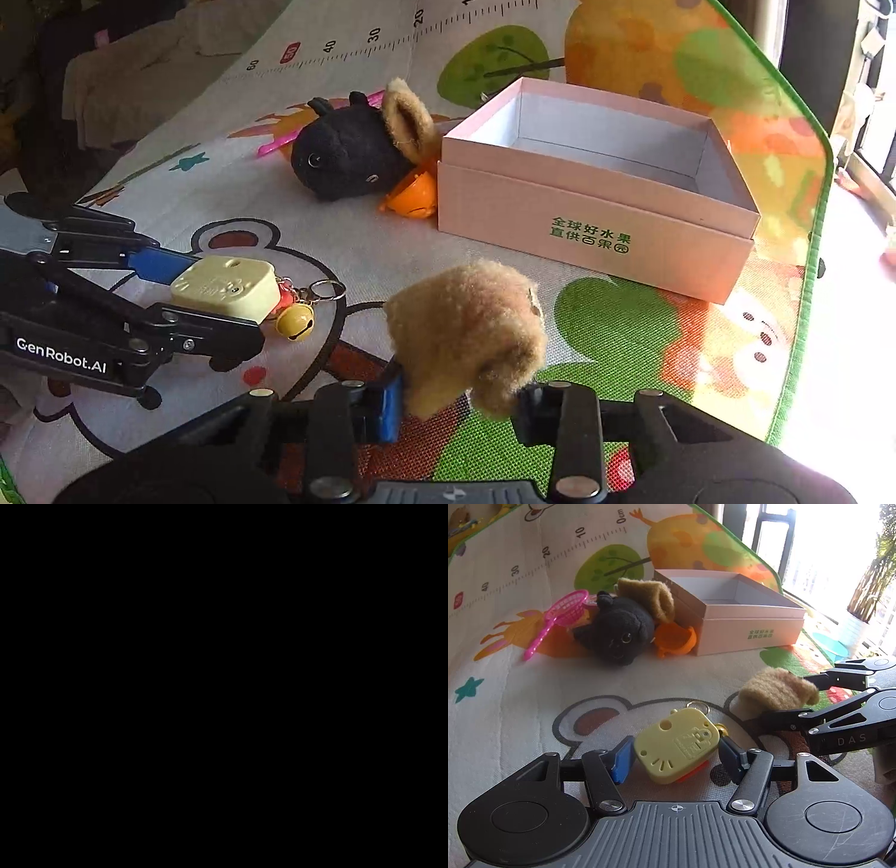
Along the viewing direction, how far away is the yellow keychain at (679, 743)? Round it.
13 centimetres

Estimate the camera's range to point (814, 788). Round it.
6 centimetres

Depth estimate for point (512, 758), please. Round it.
14 centimetres

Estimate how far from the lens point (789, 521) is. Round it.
195 centimetres

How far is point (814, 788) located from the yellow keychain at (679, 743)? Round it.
8 centimetres

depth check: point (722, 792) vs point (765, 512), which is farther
point (765, 512)

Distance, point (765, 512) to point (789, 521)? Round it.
51 centimetres

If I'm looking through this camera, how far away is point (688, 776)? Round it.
15 centimetres

